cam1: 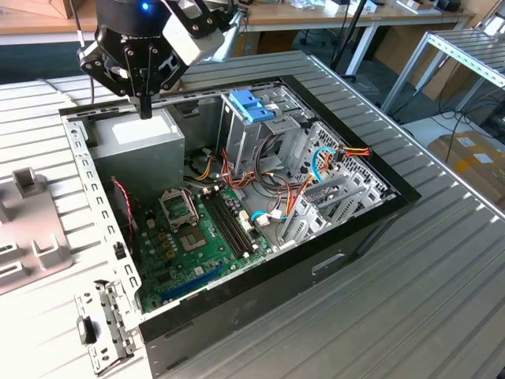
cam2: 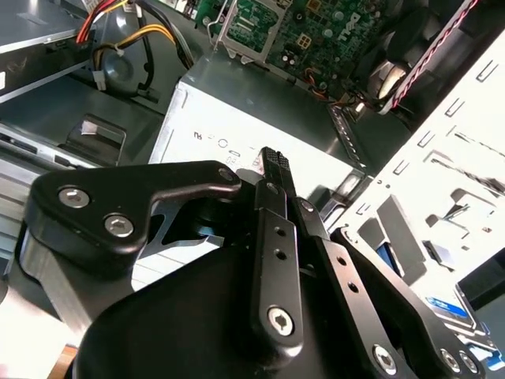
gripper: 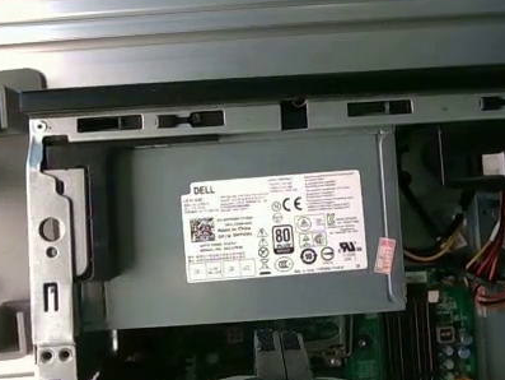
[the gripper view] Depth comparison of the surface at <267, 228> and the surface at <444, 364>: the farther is the surface at <444, 364>.
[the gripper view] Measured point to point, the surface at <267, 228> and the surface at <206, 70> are 192 mm apart.
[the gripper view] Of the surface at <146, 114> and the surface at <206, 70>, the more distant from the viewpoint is the surface at <206, 70>.
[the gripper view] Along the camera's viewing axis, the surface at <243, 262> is 217 mm out.
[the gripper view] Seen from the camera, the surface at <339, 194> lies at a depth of 218 mm.
